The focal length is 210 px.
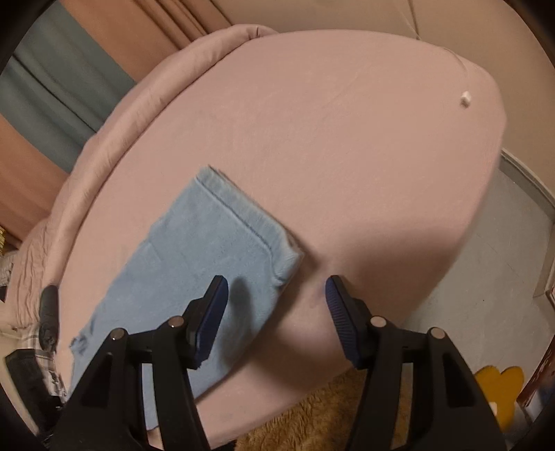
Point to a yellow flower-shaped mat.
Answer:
[500,382]

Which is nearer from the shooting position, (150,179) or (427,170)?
(427,170)

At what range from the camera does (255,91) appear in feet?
0.84

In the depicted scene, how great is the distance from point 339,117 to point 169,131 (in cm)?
29.5

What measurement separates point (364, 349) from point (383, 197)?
0.365 feet

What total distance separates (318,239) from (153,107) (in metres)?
0.49

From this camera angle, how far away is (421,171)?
0.439 ft

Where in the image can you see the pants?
(208, 250)

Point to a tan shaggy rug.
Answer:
(312, 423)

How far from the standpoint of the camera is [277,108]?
0.22m

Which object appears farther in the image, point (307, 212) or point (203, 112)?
point (203, 112)

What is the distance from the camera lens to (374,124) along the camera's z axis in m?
0.16

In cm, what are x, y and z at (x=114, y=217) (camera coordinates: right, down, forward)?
(-29.2, -1.5, 30.0)

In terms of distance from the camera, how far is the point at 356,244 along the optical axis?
13.7cm

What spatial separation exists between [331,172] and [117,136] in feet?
1.71

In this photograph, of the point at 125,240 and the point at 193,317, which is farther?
the point at 125,240

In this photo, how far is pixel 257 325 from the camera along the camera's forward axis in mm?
131

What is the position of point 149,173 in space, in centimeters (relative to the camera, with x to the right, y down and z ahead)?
(-20.4, -8.2, 28.8)

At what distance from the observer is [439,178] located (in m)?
0.13

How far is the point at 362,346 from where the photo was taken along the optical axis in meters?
0.06
